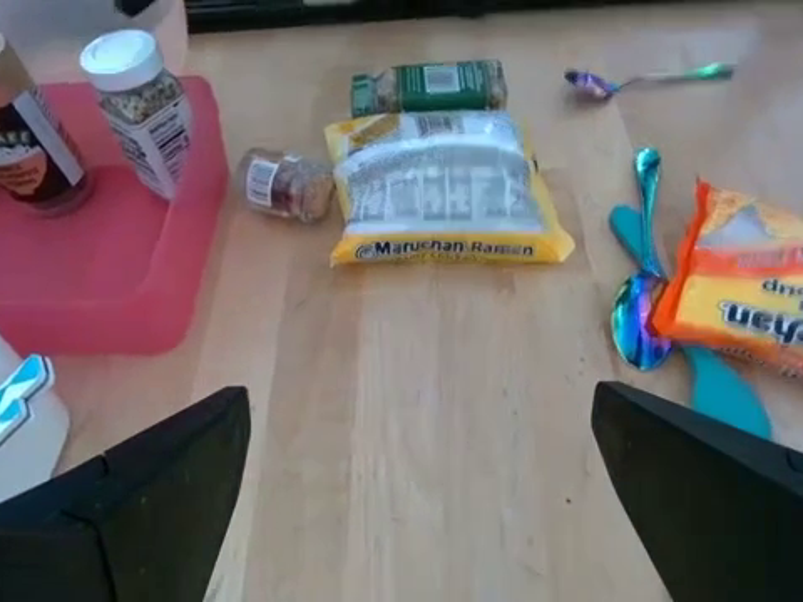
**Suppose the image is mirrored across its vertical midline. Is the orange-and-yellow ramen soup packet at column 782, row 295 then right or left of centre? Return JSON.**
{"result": "left"}

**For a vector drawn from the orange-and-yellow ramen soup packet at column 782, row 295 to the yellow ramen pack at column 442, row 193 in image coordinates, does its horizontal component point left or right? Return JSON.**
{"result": "left"}

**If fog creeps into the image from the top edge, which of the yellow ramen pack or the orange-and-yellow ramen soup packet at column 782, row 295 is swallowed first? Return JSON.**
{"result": "the yellow ramen pack"}

